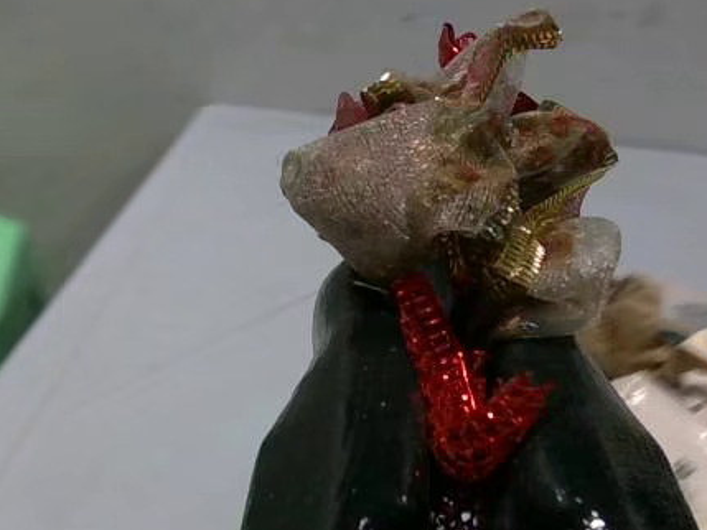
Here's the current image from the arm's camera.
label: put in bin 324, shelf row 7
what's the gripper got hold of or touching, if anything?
it seems to be holding a bunched-up piece of sheer, shiny fabric or ribbon with gold trim.
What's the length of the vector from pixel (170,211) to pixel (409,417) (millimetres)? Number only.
441
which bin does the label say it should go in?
it should go in bin 324.
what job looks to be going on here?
picking up or moving a decoration
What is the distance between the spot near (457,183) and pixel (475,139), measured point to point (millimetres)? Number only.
7
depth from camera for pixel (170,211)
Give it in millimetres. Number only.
478
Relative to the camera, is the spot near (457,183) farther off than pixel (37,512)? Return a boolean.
false
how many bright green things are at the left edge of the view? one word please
one
